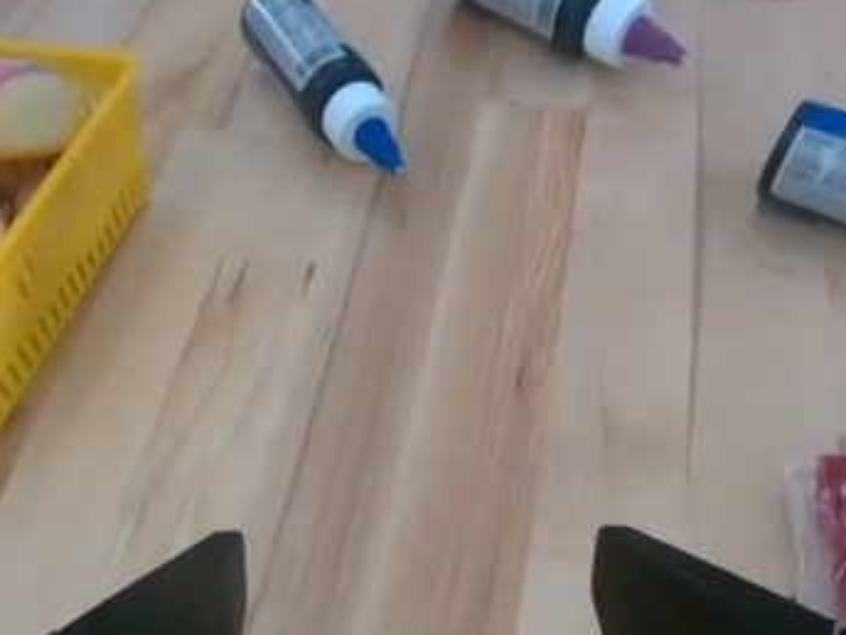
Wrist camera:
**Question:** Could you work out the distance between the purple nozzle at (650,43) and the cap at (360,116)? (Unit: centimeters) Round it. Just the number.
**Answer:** 12

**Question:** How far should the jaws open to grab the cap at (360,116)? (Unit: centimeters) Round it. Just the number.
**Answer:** 3

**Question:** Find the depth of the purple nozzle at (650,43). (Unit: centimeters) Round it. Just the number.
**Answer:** 32

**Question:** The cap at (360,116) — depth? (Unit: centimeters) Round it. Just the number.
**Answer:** 31

